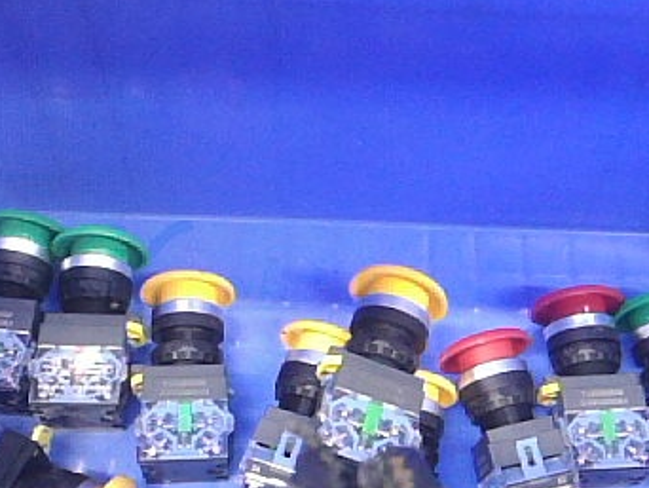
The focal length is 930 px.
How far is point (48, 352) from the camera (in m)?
0.35
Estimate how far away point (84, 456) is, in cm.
36.2
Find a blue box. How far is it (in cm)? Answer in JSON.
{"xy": [519, 93], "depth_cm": 35.3}
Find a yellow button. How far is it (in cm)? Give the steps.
Location: (183, 283)
Edges: (143, 286), (234, 289)
Apparent span = sqrt((234 - 143)^2 + (289 - 286)^2) = 91 px
True span ≈ 3.6 cm
Distance from the camera = focal length * true span / apparent span = 930 * 3.6 / 91 = 36.8 cm
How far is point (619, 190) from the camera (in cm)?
40.5
